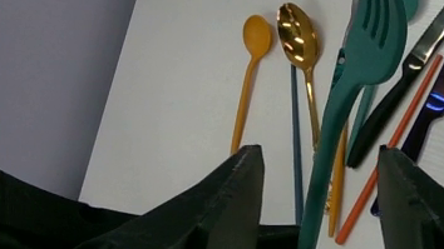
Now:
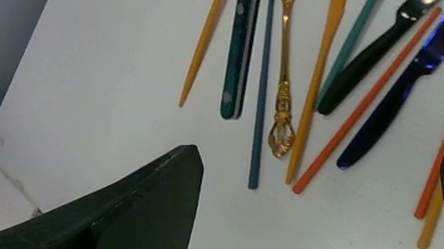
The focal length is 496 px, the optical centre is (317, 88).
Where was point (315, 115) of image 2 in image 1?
[346, 170]
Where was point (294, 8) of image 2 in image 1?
[314, 75]
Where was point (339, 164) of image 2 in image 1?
[373, 211]
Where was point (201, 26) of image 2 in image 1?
[237, 103]
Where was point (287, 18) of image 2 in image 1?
[310, 85]
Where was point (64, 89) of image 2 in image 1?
[129, 176]
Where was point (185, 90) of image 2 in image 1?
hidden
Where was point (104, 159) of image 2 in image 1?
hidden
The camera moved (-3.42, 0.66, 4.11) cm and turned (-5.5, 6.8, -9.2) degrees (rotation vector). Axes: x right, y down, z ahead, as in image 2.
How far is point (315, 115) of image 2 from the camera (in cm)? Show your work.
Same point in image 1: (346, 170)
Lens distortion: small
With the camera's turn undone = (346, 170) rotated by (5.5, -6.8, 9.2) degrees = (278, 121)
Disparity in x = 278 − 315 = -37 px
Pixels from centre = 278 − 317 = -39 px
Depth = (focal length × move right − pixels from centre × move ahead) ÷ disparity = (496 × (-3.42) − (-39) × 4.11) ÷ (-37) = (-1696.32 − (-160.29)) ÷ (-37) = -1536.03 ÷ (-37) = 41.5 cm
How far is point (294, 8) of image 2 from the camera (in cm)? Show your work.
Same point in image 1: (314, 75)
Lens distortion: small
With the camera's turn undone = (314, 75) rotated by (5.5, -6.8, 9.2) degrees = (261, 22)
Disparity in x = 261 − 294 = -33 px
Pixels from centre = 261 − 317 = -56 px
Depth = (focal length × move right − pixels from centre × move ahead) ÷ disparity = (496 × (-3.42) − (-56) × 4.11) ÷ (-33) = (-1696.32 − (-230.16)) ÷ (-33) = -1466.16 ÷ (-33) = 44.4 cm
